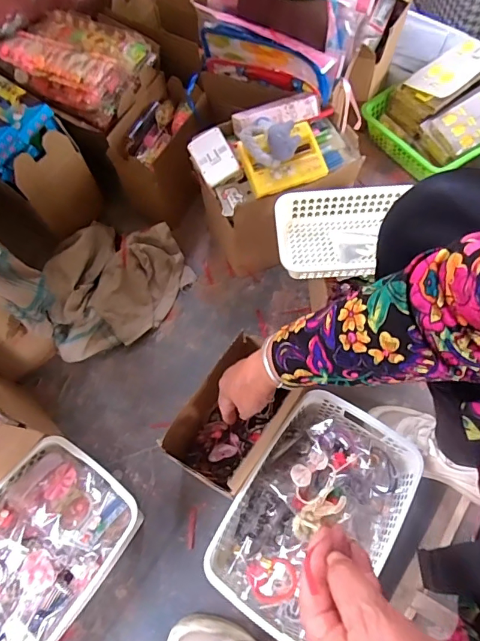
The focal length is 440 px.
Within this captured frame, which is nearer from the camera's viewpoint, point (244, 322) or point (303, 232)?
point (303, 232)

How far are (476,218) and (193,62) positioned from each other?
0.682 m

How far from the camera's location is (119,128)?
2.603 feet

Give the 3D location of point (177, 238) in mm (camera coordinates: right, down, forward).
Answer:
(-125, -163, 887)

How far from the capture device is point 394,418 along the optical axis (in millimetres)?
690

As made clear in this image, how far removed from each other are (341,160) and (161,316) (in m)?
0.415

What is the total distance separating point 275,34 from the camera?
660 millimetres

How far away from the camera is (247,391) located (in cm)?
49.6

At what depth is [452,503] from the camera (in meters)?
0.637

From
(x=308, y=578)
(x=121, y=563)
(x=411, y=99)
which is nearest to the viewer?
(x=308, y=578)

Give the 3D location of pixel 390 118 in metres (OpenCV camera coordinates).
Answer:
(0.325, -0.437, 0.953)

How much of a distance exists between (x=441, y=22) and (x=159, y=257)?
2.901ft

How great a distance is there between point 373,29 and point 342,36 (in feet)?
0.530

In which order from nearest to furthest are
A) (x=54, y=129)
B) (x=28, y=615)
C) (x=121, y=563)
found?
(x=28, y=615) < (x=121, y=563) < (x=54, y=129)

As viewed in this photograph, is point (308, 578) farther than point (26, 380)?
No

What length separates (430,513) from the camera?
65.0 centimetres

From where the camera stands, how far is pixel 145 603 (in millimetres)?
640

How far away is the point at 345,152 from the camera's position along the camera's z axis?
0.709 m

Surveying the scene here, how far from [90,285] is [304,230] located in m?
0.384

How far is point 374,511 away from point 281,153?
1.689 ft

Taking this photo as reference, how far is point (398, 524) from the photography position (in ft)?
1.949

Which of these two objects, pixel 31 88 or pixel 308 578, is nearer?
pixel 308 578

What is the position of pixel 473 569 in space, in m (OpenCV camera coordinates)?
(0.151, 0.161, 0.284)
